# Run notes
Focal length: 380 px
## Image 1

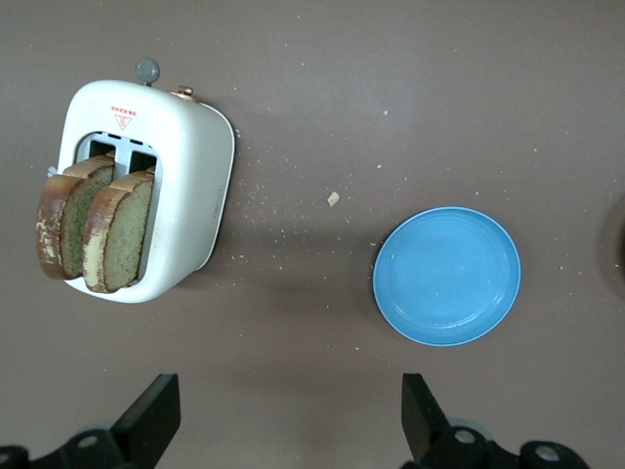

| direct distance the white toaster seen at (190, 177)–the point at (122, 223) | 8.1 centimeters. |
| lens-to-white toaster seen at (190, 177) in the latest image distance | 37.3 centimeters. |
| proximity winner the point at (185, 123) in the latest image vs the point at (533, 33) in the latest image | The point at (185, 123) in the latest image. |
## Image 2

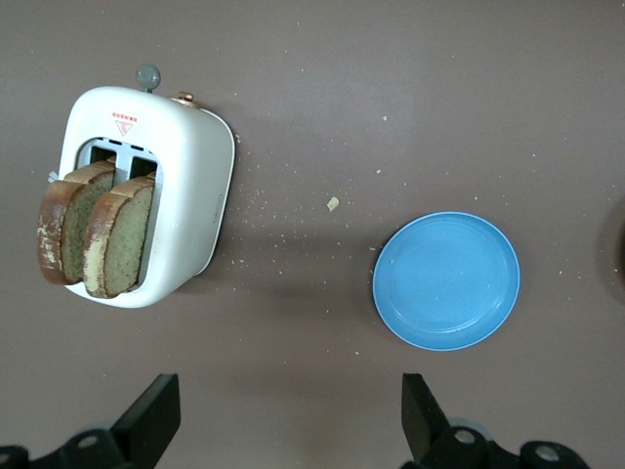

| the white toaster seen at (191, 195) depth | 38.2 centimeters. |
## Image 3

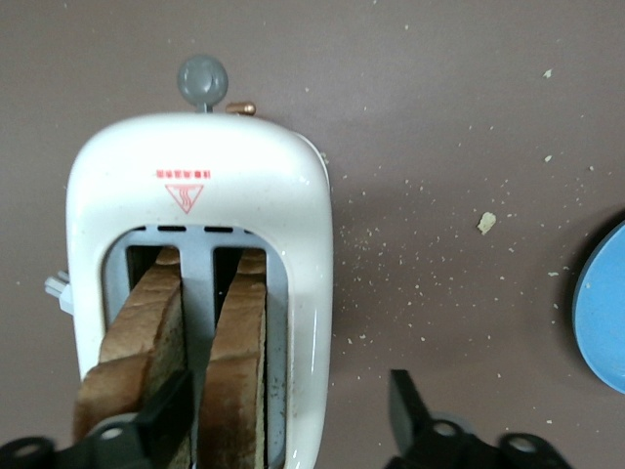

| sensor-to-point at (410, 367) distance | 36.8 centimeters. |
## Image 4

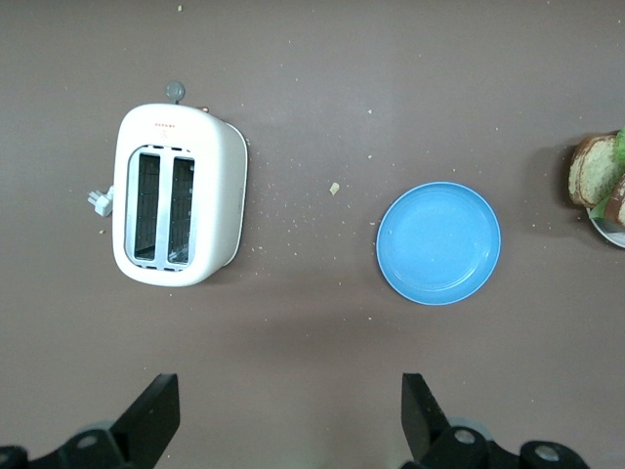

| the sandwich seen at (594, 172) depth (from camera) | 54.6 centimeters. |
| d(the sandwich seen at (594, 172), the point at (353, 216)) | 35.7 centimeters. |
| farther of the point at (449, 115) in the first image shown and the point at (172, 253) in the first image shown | The point at (449, 115) in the first image shown. |
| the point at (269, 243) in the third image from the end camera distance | 53.5 centimeters. |
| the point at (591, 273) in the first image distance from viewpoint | 52.2 centimeters. |
